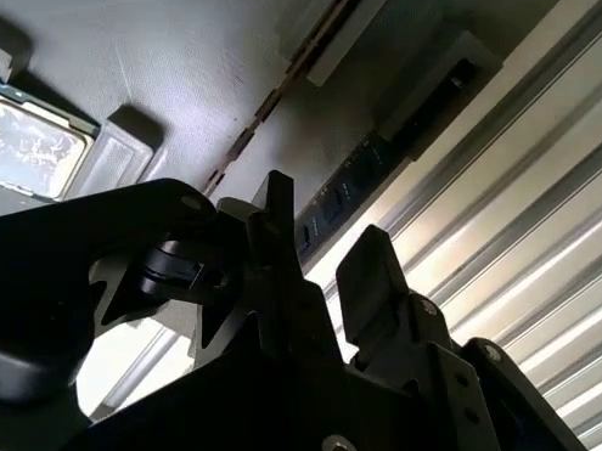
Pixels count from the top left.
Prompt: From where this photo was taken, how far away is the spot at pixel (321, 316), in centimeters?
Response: Roughly 8.9 cm from the viewpoint.

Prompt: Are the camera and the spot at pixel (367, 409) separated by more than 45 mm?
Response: yes

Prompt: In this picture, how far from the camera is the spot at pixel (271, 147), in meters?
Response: Estimated at 0.165 m.

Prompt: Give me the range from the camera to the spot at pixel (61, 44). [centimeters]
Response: Somewhere near 14.9 cm.

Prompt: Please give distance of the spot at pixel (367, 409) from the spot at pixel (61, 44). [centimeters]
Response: Approximately 14.0 cm.

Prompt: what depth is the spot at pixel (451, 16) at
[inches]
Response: Close to 5.7 in.

